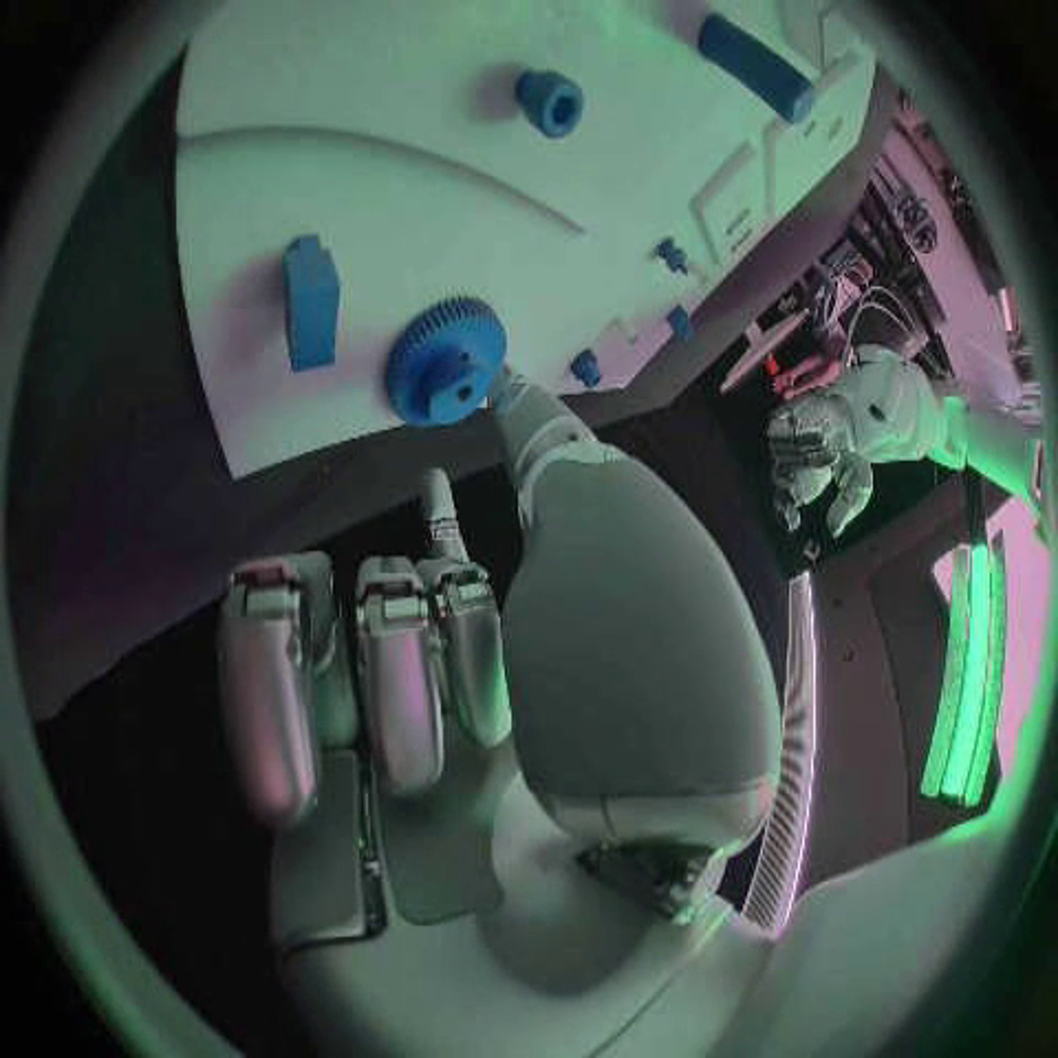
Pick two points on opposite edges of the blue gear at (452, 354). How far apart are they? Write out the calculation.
Physical span: about 5.7 cm
Edge pixels: (396, 412), (494, 313)
Apparent span = sqrt((494 - 396)^2 + (412 - 313)^2) = 139 px
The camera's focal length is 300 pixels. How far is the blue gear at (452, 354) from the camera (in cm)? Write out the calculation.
Distance = focal length * physical span / apparent span = 300 * 5.7 / 139 = 12.3 cm
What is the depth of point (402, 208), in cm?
6.6
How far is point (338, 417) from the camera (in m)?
0.123
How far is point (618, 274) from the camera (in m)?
0.153
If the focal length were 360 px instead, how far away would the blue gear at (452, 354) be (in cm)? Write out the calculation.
Distance = focal length * physical span / apparent span = 360 * 5.7 / 139 = 14.8 cm
